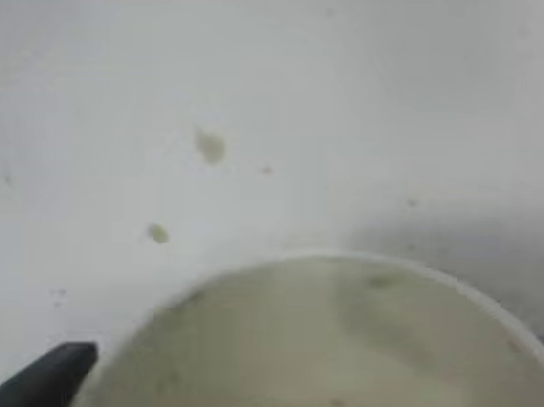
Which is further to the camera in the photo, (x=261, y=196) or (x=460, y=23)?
(x=261, y=196)

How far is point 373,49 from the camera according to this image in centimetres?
11.8

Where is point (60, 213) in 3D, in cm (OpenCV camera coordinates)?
(-4.6, 0.2, 16.0)

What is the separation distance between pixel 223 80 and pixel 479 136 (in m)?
0.047

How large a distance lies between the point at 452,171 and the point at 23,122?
88 millimetres

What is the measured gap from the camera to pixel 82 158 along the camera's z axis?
0.150 metres

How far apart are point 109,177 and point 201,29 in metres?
0.040

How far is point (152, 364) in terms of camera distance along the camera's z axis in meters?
0.115

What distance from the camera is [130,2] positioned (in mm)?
129

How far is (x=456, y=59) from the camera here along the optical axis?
11.4 centimetres

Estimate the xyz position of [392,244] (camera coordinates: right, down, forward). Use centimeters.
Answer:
(2.3, 0.8, 13.2)

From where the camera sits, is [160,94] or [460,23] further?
[160,94]

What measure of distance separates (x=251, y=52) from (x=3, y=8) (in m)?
0.049

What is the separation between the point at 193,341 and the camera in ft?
0.384

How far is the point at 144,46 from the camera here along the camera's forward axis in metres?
0.133

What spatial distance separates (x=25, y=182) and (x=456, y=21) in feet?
0.324

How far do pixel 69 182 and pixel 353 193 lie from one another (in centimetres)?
6.3

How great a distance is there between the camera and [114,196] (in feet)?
0.499

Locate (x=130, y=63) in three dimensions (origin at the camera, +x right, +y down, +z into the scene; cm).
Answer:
(-2.6, -2.6, 13.5)

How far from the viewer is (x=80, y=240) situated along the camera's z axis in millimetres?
162
